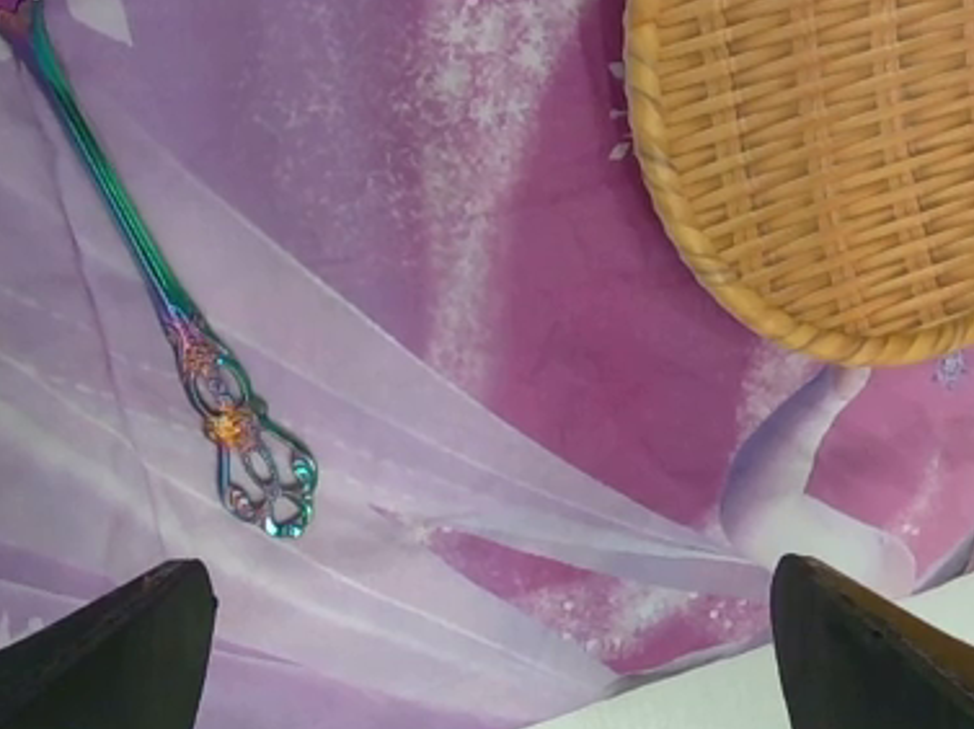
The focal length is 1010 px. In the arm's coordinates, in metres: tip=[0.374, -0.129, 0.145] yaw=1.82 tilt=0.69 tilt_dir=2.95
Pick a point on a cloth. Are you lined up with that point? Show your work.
Cloth: at (339, 40)
Spot straight below the gripper: (334, 413)
Error right in the image ~ 0.005 m
Error up in the image ~ 0.091 m
Image right, in the arm's axes = (cos(yaw), sin(yaw)) = (cos(1.82), sin(1.82)) = (-0.247, 0.969)
Image up, in the arm's axes = (-sin(yaw), cos(yaw)) = (-0.969, -0.247)
Move = error right * image right + error up * image up = 0.005 * (-0.247, 0.969) + 0.091 * (-0.969, -0.247) = (-0.089, -0.018) m
Goal = tip + move = (0.374, -0.129) + (-0.089, -0.018) = (0.285, -0.147) m
Distance to move = sqrt((-0.089)**2 + (-0.018)**2) = 0.091 m
Lined up (within 0.02 m)? 0.091 >= 0.02, so no
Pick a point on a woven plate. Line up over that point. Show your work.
Woven plate: at (908, 40)
Spot straight below the gripper: (334, 413)
Error right in the image ~ 0.163 m
Error up in the image ~ 0.096 m
Image right, in the arm's axes = (cos(yaw), sin(yaw)) = (cos(1.82), sin(1.82)) = (-0.247, 0.969)
Image up, in the arm's axes = (-sin(yaw), cos(yaw)) = (-0.969, -0.247)
Move = error right * image right + error up * image up = 0.163 * (-0.247, 0.969) + 0.096 * (-0.969, -0.247) = (-0.133, 0.134) m
Goal = tip + move = (0.374, -0.129) + (-0.133, 0.134) = (0.241, 0.005) m
Distance to move = sqrt((-0.133)**2 + 0.134**2) = 0.189 m
Lined up before the move (within 0.02 m)? 0.189 >= 0.02, so no
